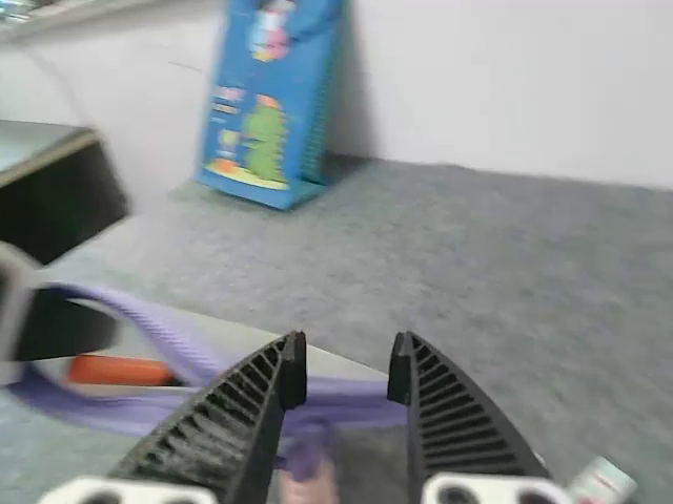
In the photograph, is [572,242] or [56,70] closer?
[572,242]

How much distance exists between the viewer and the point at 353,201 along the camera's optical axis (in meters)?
0.504

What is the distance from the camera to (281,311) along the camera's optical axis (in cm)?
40.4

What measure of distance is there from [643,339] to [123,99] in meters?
0.950

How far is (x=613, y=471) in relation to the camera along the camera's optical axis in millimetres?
240

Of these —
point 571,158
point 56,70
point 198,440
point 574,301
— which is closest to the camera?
point 198,440

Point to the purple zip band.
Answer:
(347, 403)

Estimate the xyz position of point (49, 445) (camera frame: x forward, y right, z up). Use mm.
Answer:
(364, -214, -151)

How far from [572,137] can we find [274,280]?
0.313m

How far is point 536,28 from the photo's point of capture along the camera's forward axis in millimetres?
417

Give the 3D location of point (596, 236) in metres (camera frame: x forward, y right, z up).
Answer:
(0.362, 0.200, 0.008)

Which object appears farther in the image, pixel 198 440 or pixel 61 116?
pixel 61 116

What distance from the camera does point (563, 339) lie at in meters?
0.305

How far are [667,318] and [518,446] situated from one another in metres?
0.270

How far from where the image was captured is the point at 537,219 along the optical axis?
39.6cm

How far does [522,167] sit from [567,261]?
18.4 centimetres

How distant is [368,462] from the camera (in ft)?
0.928

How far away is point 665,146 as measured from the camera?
418 millimetres
